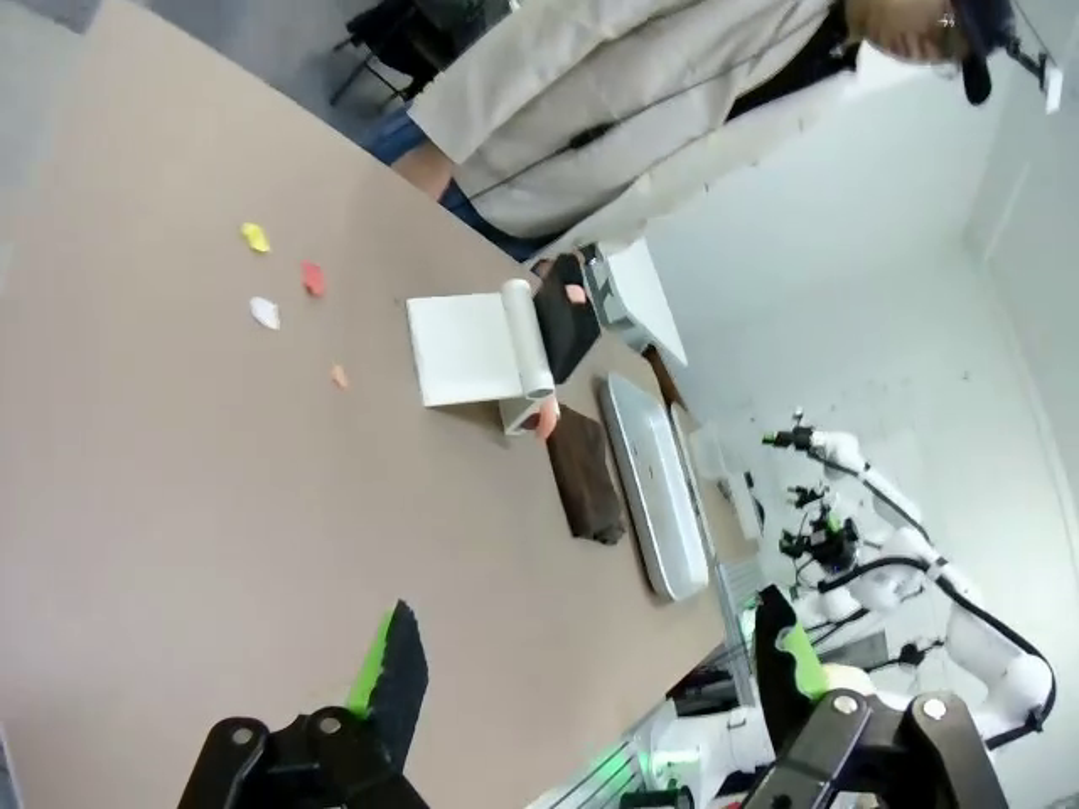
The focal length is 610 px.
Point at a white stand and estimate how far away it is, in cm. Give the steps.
Pixel: (477, 344)
Opposite edges: (419, 374), (545, 351)
Size in the image = sqrt((545 - 419)^2 + (374 - 351)^2) = 128 px
Actual size ≈ 10.8 cm
Depth = focal length * actual size / size in the image = 610 * 10.8 / 128 = 51.5 cm
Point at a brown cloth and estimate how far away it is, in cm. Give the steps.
Pixel: (575, 445)
Opposite edges: (570, 410), (597, 540)
Size in the image = sqrt((597 - 570)^2 + (540 - 410)^2) = 133 px
Actual size ≈ 16.6 cm
Depth = focal length * actual size / size in the image = 610 * 16.6 / 133 = 76.1 cm
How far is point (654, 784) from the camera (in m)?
0.92
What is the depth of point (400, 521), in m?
0.42
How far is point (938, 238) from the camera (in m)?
3.54
